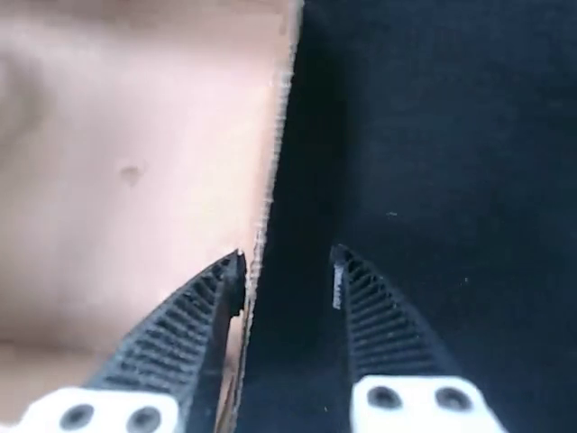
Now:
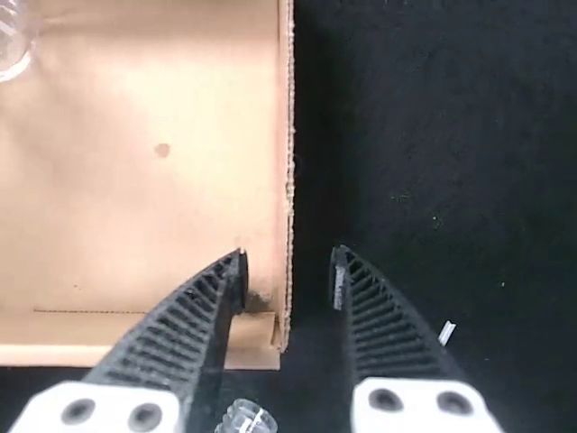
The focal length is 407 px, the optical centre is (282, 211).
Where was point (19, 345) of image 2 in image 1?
out of view
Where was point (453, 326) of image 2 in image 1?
hidden
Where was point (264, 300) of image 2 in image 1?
hidden
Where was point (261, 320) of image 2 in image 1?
hidden
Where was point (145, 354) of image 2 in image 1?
on the gripper
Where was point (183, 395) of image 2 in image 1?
on the gripper
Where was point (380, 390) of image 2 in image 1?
on the gripper
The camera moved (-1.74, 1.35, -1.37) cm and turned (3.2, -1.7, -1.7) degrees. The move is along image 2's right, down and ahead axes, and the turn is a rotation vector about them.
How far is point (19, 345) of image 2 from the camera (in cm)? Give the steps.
Same point in image 1: out of view, so can't triangulate
Depth by eye ≈ 13.6 cm
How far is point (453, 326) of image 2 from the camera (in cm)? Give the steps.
Same point in image 1: hidden, so can't triangulate
Depth by eye ≈ 17.0 cm
